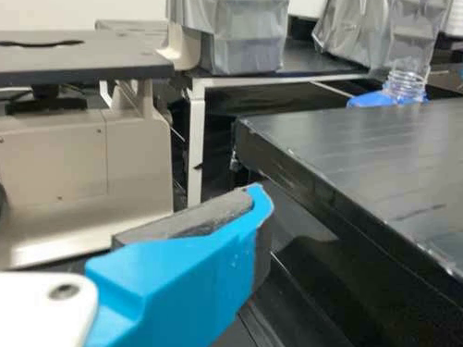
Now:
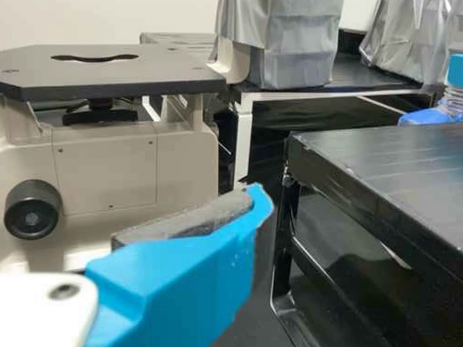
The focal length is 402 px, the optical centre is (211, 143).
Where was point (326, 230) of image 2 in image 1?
[280, 214]
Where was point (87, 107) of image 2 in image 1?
[31, 96]
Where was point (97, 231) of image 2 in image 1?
[45, 224]
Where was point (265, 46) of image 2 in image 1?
[215, 31]
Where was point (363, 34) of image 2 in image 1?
[315, 21]
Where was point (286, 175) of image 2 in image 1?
[234, 160]
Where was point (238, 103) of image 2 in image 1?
[190, 89]
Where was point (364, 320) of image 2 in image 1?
[308, 298]
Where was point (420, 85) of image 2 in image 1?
[368, 70]
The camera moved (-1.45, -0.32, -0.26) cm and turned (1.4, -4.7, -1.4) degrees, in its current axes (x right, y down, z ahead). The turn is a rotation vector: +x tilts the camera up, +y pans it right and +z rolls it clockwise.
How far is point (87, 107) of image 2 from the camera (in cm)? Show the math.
In image 1: (31, 96)
Lens distortion: small
With the camera's turn undone = (31, 96) rotated by (-1.4, 4.7, 1.4) degrees = (71, 103)
Disparity in x = 71 - 87 = -16 px
Pixels from centre = 71 - 211 = -140 px
Depth = (focal length * move right - pixels from centre * move ahead) / disparity = (402 * (-1.45) - (-140) * (-0.26)) / (-16) = (-582.9 - 36.4) / (-16) = -619.3 / (-16) = 38.7 cm
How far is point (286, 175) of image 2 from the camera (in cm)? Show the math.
In image 1: (234, 160)
Lens distortion: small
With the camera's turn undone = (234, 160) rotated by (-1.4, 4.7, 1.4) degrees = (267, 171)
Disparity in x = 267 - 286 = -19 px
Pixels from centre = 267 - 211 = 56 px
Depth = (focal length * move right - pixels from centre * move ahead) / disparity = (402 * (-1.45) - 56 * (-0.26)) / (-19) = (-582.9 - (-14.56)) / (-19) = -568.34 / (-19) = 29.9 cm
